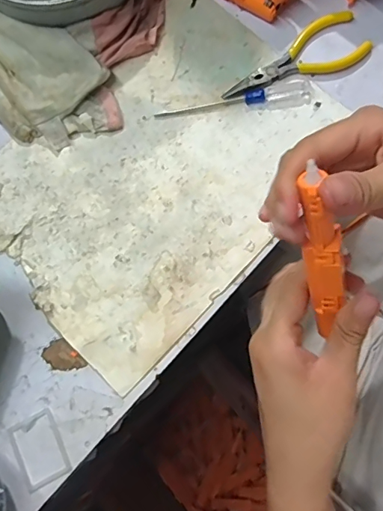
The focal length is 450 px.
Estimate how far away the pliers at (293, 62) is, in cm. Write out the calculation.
Edges: (223, 100), (353, 15)
True span parallel to the image plane ≈ 12.9 cm
Span in the image = √((353 - 223)² + (100 - 15)²) = 155 px
Distance = focal length · true span / span in the image = 450 · 12.9 / 155 = 37.5 cm
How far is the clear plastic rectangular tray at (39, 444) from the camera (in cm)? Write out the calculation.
Edges: (26, 418), (54, 480)
True span parallel to the image plane ≈ 4.7 cm
Span in the image = √((54 - 26)² + (480 - 418)²) = 68 px
Distance = focal length · true span / span in the image = 450 · 4.7 / 68 = 31.1 cm
